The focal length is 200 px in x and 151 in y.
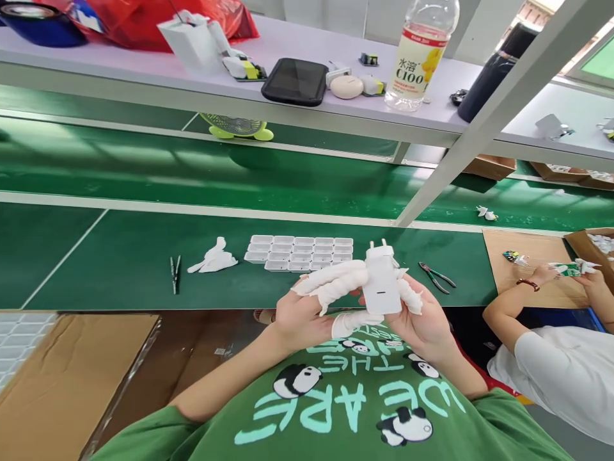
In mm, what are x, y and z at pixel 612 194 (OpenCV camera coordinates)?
(1706, -289, 643)

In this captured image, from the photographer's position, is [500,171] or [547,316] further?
[500,171]

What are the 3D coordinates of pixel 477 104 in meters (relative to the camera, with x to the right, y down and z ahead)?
(0.277, -0.286, 0.268)

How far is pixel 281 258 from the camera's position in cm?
62.1

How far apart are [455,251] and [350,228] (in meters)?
0.397

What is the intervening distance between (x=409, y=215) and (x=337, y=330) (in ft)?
1.708

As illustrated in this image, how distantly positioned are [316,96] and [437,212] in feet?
2.141

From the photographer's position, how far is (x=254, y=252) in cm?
63.7

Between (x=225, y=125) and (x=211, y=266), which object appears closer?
(x=211, y=266)

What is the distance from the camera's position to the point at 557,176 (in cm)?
68.4

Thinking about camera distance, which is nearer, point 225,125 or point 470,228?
point 470,228

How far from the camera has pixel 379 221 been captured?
667mm

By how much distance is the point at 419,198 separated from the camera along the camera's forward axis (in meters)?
0.488

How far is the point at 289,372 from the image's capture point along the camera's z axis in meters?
0.218

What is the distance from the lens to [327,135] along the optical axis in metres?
0.933

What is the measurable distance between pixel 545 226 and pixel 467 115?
2.846 ft

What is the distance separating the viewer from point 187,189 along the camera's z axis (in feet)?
3.110

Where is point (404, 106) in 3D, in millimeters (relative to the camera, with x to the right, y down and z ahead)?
(170, -299, 330)

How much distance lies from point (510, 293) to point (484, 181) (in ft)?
2.494

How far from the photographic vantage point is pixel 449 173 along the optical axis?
0.368 metres

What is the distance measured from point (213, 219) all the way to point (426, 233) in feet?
2.260
